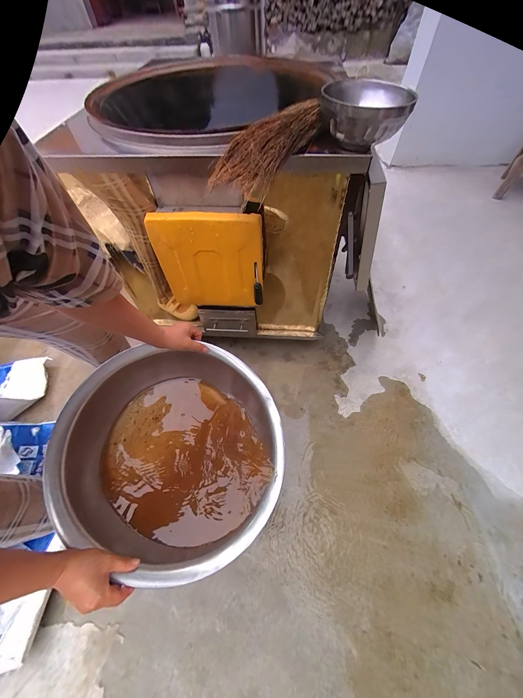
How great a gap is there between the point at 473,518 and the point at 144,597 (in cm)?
91.4

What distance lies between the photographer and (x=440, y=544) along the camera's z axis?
682 mm

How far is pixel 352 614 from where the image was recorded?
62.5cm

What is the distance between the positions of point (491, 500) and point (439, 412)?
0.865 ft

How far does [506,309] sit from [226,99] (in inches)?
52.99

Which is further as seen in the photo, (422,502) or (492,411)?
(492,411)

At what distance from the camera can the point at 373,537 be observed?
2.315 ft

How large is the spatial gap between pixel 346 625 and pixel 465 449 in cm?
59.0

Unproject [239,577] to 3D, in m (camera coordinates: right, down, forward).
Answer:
(-0.058, 0.602, 0.661)

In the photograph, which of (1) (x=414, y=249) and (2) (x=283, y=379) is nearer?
(2) (x=283, y=379)

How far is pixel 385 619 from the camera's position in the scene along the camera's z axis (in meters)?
0.617

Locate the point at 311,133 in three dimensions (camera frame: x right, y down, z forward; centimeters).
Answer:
(9.2, -39.7, 46.3)

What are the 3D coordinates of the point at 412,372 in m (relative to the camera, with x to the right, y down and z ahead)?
(0.571, 0.089, 0.953)

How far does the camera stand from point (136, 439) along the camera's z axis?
59.8 centimetres

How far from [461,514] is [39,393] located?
1.488 meters

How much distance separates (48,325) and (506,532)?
1230 millimetres

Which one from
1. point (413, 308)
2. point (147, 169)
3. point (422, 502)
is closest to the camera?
point (147, 169)

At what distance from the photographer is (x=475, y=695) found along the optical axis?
1.784ft

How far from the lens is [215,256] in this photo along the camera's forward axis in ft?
1.991

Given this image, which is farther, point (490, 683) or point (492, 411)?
point (492, 411)

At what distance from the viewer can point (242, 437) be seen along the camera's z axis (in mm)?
635

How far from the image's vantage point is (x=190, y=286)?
67.9cm

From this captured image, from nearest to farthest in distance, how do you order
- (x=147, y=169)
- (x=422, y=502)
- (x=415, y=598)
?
1. (x=147, y=169)
2. (x=415, y=598)
3. (x=422, y=502)
